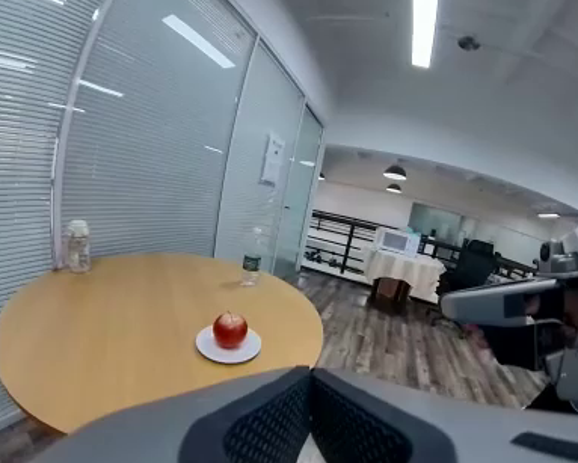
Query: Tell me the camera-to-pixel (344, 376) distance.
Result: about 0.085 m
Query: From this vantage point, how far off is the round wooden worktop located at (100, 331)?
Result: about 0.297 m
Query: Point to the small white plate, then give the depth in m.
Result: (230, 349), 0.333 m
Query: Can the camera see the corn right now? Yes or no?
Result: no
